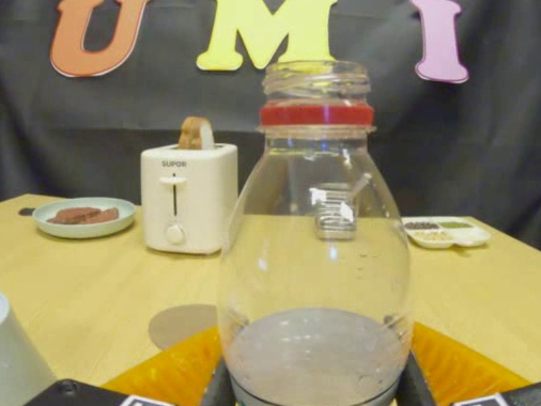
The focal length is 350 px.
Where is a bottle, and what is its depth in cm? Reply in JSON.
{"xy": [317, 317], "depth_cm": 8.5}
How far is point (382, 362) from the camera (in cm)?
9.0
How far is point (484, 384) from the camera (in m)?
0.081
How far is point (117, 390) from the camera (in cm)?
7.4
